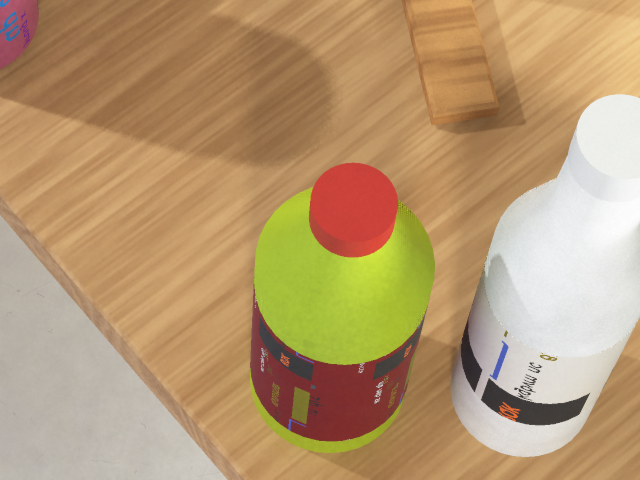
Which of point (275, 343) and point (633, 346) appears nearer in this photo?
point (275, 343)

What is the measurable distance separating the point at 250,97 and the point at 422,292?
0.201 m

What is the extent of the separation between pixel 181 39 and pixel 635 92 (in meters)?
0.206

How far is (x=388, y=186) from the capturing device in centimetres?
68.2

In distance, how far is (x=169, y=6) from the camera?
2.972ft

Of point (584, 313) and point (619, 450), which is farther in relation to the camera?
point (619, 450)

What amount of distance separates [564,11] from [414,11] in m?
0.072

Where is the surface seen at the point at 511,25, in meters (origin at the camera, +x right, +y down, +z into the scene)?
(0.087, -0.098, 0.910)

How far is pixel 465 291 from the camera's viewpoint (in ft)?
2.804

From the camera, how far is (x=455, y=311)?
0.851 meters

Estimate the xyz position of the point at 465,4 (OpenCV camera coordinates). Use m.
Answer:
(0.066, -0.106, 0.900)

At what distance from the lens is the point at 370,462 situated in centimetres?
82.1

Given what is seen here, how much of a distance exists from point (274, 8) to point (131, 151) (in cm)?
9.7

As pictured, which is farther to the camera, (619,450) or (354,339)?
(619,450)

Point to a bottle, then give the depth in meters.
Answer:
(338, 310), 0.703 meters

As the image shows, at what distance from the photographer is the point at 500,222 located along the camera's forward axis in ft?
2.341

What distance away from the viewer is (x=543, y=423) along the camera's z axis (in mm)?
787

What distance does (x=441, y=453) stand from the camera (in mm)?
824
